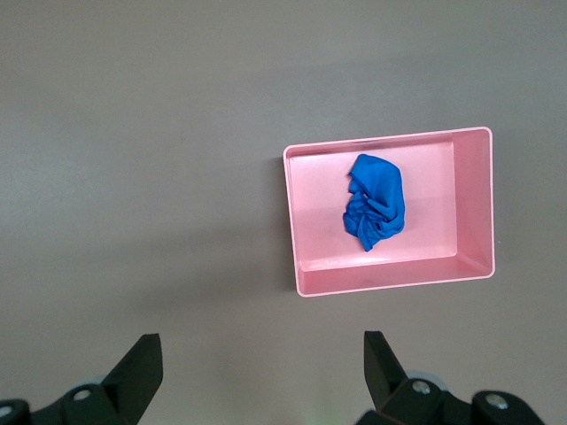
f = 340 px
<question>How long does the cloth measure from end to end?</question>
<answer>162 millimeters</answer>
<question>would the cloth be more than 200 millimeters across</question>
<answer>No</answer>
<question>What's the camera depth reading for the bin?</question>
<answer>632 millimeters</answer>
